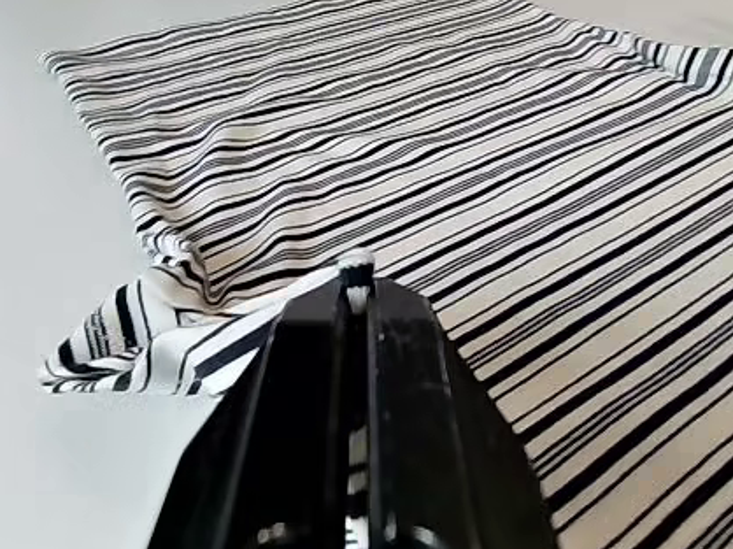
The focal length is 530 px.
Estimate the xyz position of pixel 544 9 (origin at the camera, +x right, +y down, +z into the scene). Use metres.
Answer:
(0.132, -0.197, 0.391)

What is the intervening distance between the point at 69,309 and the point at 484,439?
17.4 cm

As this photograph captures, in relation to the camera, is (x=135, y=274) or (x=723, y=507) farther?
(x=135, y=274)

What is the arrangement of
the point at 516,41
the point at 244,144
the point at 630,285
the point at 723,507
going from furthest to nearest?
1. the point at 516,41
2. the point at 244,144
3. the point at 630,285
4. the point at 723,507

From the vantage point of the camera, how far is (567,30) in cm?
36.5

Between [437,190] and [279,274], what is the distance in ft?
0.27

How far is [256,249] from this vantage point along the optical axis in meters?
0.21

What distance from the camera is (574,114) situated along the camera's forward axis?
0.928ft

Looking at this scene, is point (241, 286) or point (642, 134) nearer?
point (241, 286)

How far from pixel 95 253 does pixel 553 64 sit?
0.922 ft

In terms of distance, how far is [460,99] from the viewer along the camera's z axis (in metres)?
0.29

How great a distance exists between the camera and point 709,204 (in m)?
0.23

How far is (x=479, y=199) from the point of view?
230 millimetres

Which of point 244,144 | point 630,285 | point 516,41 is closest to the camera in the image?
point 630,285

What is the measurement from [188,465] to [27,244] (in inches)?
7.52

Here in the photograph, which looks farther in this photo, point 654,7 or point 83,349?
point 654,7

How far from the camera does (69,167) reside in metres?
0.25

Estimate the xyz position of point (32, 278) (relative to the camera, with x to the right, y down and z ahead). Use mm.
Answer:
(-124, 1, 199)

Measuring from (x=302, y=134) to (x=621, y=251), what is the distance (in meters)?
0.16

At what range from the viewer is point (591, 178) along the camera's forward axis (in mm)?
241

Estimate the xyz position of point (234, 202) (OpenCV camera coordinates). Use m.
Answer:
(-0.057, -0.031, 0.229)

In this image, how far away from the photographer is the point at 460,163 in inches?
9.84

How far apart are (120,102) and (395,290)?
0.839ft
